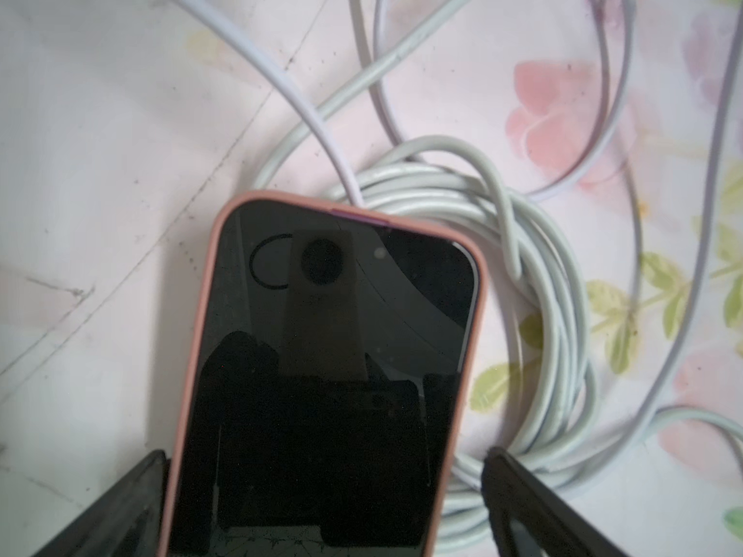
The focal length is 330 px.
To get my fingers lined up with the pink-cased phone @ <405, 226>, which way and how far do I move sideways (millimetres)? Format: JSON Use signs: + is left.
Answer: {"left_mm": -21}
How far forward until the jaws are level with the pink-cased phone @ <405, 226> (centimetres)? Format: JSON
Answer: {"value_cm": 2.0}
